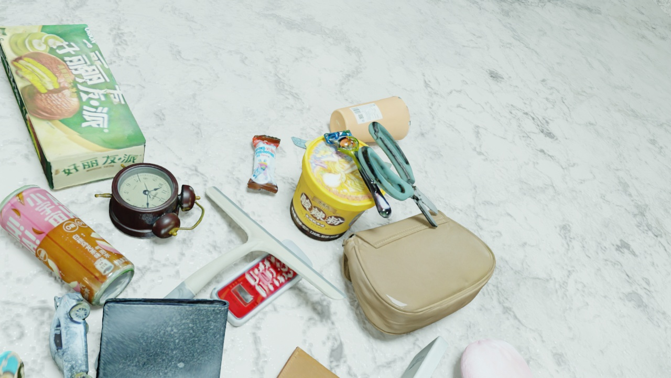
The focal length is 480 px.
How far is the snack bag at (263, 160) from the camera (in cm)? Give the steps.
Opposite edges: (268, 135), (262, 189)
True size across the view: about 8.0 cm
Size in pixels = sqrt((268 - 262)^2 + (189 - 135)^2) = 54 px
Distance = focal length * true size / size in pixels = 480 * 8.0 / 54 = 71.1 cm
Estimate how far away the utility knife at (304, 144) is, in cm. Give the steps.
Opposite edges: (292, 140), (392, 166)
True size across the view: about 17.0 cm
Size in pixels = sqrt((392 - 292)^2 + (166 - 140)^2) = 103 px
Distance = focal length * true size / size in pixels = 480 * 17.0 / 103 = 79.2 cm
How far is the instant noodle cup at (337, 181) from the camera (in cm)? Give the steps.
Opposite edges: (323, 135), (323, 240)
True size across the view: about 14.6 cm
Size in pixels = 240 - 135 = 105 px
Distance = focal length * true size / size in pixels = 480 * 14.6 / 105 = 66.7 cm
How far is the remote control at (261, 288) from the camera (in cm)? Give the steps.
Opposite edges: (227, 320), (308, 258)
True size across the view: about 12.8 cm
Size in pixels = sqrt((308 - 227)^2 + (320 - 258)^2) = 102 px
Distance = focal length * true size / size in pixels = 480 * 12.8 / 102 = 60.2 cm
